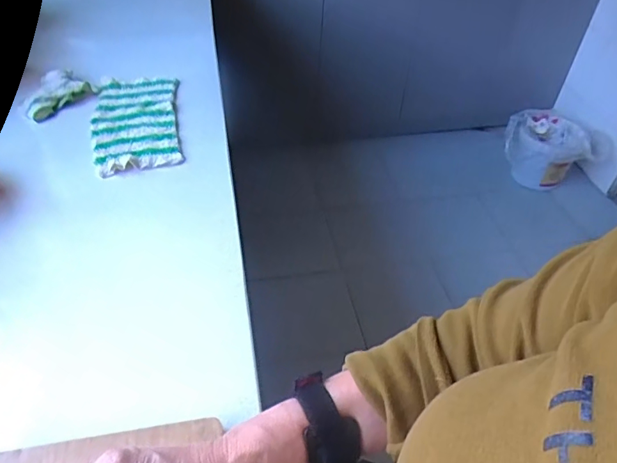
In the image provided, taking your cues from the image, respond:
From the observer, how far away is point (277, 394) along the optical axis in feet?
4.920

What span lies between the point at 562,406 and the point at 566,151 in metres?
1.892

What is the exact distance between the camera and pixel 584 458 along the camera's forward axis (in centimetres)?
15.9

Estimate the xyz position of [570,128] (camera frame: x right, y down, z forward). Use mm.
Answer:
(1003, -393, 1880)

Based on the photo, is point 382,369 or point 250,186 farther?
point 250,186

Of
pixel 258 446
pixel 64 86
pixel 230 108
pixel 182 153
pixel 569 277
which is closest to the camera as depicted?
pixel 569 277

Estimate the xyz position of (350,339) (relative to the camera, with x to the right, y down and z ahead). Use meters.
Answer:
(0.134, 0.351, 1.590)

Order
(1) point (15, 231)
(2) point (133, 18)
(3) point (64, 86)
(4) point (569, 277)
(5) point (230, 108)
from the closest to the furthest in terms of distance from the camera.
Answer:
(4) point (569, 277), (1) point (15, 231), (3) point (64, 86), (2) point (133, 18), (5) point (230, 108)

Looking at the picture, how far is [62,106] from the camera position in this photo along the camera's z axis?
0.850 meters

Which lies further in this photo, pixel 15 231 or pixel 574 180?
pixel 574 180

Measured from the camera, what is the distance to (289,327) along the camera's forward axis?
1.599 metres

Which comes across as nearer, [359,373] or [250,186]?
[359,373]

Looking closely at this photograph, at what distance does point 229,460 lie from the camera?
309 millimetres

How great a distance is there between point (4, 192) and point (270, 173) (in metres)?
1.187

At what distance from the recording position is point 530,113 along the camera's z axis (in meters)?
1.997

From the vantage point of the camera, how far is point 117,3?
1458mm

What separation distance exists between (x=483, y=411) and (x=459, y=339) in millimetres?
115

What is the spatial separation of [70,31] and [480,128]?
1.689 metres

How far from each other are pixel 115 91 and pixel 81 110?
76 mm

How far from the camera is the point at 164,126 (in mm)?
814

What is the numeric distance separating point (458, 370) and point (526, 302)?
6.5 centimetres

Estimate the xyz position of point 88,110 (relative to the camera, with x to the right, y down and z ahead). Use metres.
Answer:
(-0.376, -0.206, 0.841)

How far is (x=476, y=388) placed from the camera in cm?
23.0
